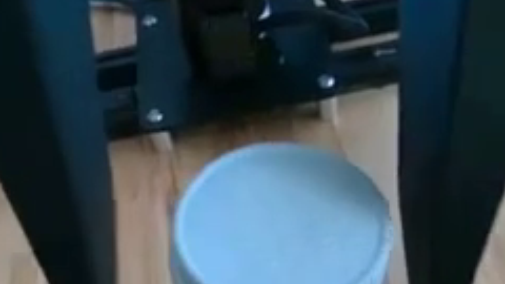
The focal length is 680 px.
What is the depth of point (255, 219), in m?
0.082
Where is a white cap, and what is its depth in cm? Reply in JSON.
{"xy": [280, 228], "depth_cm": 8.1}
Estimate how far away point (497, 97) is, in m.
0.071
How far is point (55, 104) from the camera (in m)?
0.071
